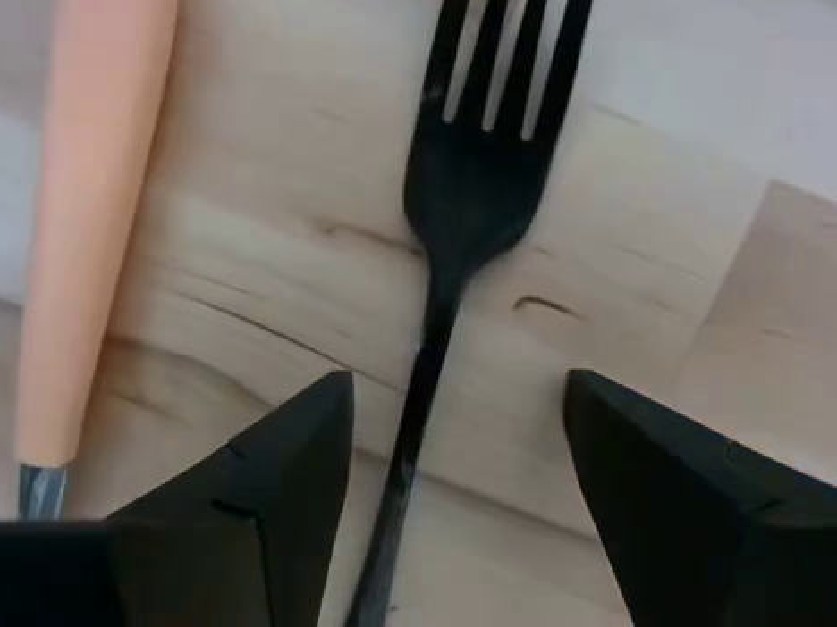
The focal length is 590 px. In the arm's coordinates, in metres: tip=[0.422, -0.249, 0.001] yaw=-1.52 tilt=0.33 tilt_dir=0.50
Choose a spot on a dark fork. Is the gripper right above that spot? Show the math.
Dark fork: pixel (456, 197)
Where the gripper would land: (475, 399)
Offset right in the picture: about -0.003 m
Offset up in the picture: about 0.037 m
Picture right, in the arm's axes = (cos(yaw), sin(yaw)) = (cos(-1.52), sin(-1.52)) = (0.051, -0.999)
Picture up, in the arm's axes = (-sin(yaw), cos(yaw)) = (0.999, 0.051)
Move = offset right * picture right + offset up * picture up = -0.003 * (0.051, -0.999) + 0.037 * (0.999, 0.051) = (0.037, 0.005) m
Target = tip + move = (0.422, -0.249) + (0.037, 0.005) = (0.459, -0.244) m
Distance to move = sqrt(0.037^2 + 0.005^2) = 0.037 m
Lined up (within 0.02 m)? 0.037 >= 0.02, so no
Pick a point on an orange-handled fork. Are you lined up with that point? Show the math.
Orange-handled fork: pixel (92, 252)
Where the gripper would land: (475, 399)
Offset right in the picture: about -0.069 m
Offset up in the picture: about 0.028 m
Picture right, in the arm's axes = (cos(yaw), sin(yaw)) = (cos(-1.52), sin(-1.52)) = (0.051, -0.999)
Picture up, in the arm's axes = (-sin(yaw), cos(yaw)) = (0.999, 0.051)
Move = offset right * picture right + offset up * picture up = -0.069 * (0.051, -0.999) + 0.028 * (0.999, 0.051) = (0.024, 0.070) m
Target = tip + move = (0.422, -0.249) + (0.024, 0.070) = (0.446, -0.179) m
Distance to move = sqrt(0.024^2 + 0.070^2) = 0.074 m
Lined up (within 0.02 m)? 0.074 >= 0.02, so no
